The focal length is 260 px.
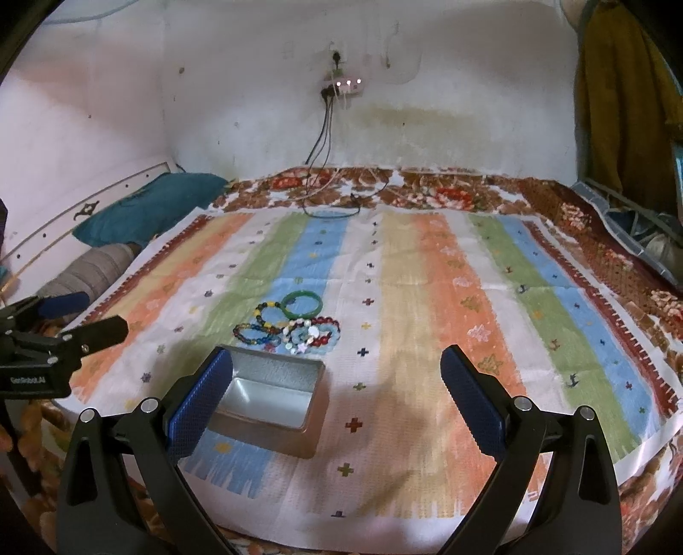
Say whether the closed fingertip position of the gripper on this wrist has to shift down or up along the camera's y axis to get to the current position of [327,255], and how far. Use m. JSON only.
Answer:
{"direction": "up", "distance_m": 0.091}

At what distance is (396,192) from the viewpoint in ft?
3.02

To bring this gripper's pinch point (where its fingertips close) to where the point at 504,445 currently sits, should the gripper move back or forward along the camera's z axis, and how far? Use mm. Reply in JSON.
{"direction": "back", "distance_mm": 74}

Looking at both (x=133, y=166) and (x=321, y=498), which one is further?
(x=133, y=166)

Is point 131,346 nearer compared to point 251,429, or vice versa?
point 251,429

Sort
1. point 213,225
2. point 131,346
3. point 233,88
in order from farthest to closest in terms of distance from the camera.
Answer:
point 233,88 > point 213,225 > point 131,346

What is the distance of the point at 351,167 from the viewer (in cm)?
106.3

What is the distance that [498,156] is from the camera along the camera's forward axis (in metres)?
0.91

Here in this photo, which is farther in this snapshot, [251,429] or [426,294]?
[426,294]

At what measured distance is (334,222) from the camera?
0.76m

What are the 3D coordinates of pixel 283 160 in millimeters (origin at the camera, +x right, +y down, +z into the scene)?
(-263, -542, 1094)

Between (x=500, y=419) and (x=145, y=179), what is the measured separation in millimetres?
1462

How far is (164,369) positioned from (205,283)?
0.25 meters

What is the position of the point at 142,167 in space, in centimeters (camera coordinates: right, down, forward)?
(-98.6, -55.2, 94.1)

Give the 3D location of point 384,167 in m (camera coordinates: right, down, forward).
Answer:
(0.183, -0.470, 1.029)

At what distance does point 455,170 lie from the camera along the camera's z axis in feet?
3.24

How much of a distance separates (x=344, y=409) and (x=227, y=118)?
4.221 ft

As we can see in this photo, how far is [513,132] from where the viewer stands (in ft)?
2.73

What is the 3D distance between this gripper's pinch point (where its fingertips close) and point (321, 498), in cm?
18.5

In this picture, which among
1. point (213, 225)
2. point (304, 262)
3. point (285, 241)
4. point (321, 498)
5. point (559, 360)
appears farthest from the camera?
point (213, 225)

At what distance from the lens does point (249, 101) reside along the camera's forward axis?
94.8 cm

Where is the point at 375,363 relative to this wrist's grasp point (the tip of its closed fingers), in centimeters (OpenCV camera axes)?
(4.6, 8.0, 21.8)

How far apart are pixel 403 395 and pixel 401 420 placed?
0.04m

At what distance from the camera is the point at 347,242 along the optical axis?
660mm

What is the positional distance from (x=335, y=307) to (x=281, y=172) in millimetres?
895

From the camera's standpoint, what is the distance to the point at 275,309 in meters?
0.46

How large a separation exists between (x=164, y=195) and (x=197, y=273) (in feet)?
1.78
